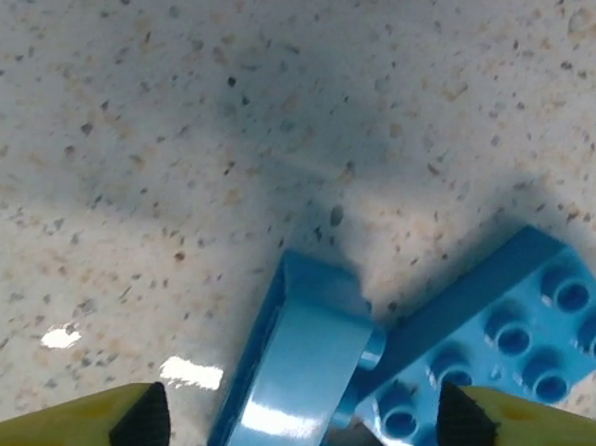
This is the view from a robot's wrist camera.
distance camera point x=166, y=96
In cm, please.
approx. 12.1 cm
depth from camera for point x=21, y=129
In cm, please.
approx. 12.1 cm
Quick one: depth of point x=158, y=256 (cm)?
approx. 13.0 cm
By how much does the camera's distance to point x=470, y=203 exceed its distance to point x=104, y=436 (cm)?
approx. 6.2 cm
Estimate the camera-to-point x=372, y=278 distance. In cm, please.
approx. 13.4 cm
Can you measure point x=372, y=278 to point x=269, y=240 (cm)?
approx. 2.9 cm
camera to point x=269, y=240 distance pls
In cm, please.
approx. 13.1 cm
